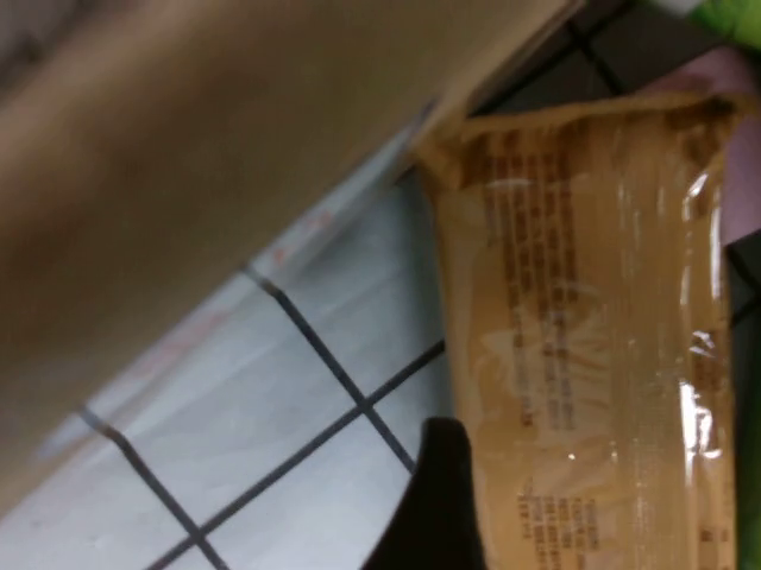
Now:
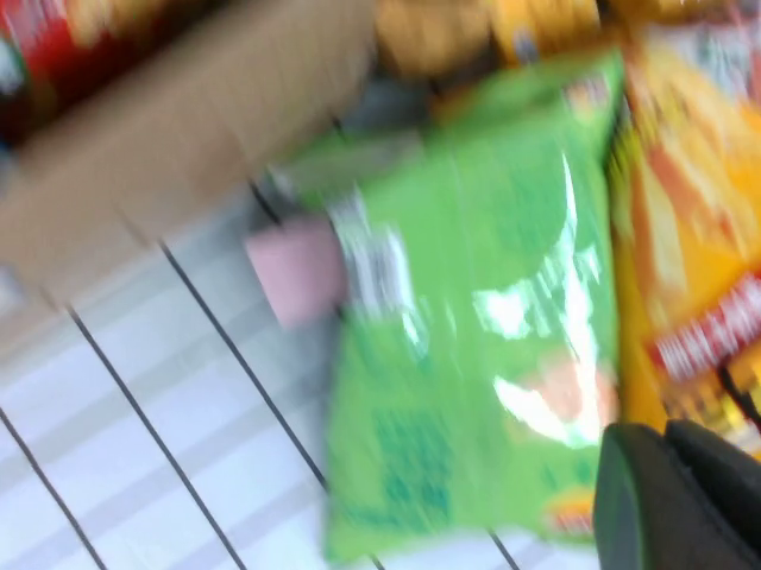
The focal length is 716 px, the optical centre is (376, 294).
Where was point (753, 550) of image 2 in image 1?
on the gripper
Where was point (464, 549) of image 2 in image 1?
out of view
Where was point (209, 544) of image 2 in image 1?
out of view
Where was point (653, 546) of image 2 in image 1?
on the gripper
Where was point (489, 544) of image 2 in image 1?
out of view
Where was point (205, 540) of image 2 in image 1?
out of view
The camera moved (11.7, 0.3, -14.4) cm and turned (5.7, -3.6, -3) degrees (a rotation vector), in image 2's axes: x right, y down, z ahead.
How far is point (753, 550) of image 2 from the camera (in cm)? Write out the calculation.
Match in image 1: it moves with the camera, so can't triangulate
Depth ~ 7.9 cm
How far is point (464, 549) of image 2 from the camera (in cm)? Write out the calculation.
Match in image 1: out of view, so can't triangulate
Depth ~ 31.1 cm
